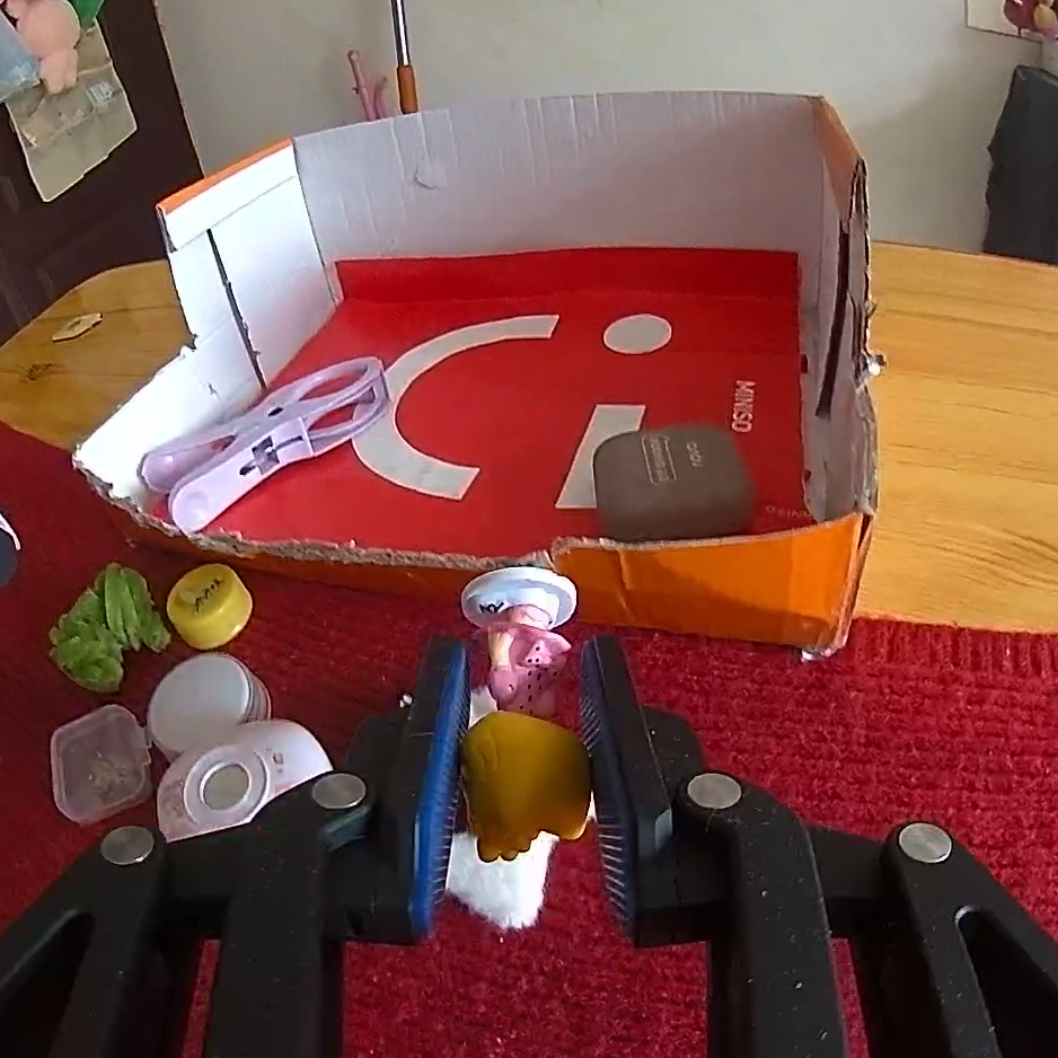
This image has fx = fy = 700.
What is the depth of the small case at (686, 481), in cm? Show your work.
Real span ≈ 4.9 cm
Endpoints: (593, 487), (751, 477)
Span in the image = √((751 - 593)² + (487 - 477)²) = 158 px
Depth = focal length × real span / span in the image = 700 × 4.9 / 158 = 21.7 cm
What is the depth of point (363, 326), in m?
0.37
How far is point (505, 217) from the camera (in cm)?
34.0
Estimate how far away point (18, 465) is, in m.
0.34
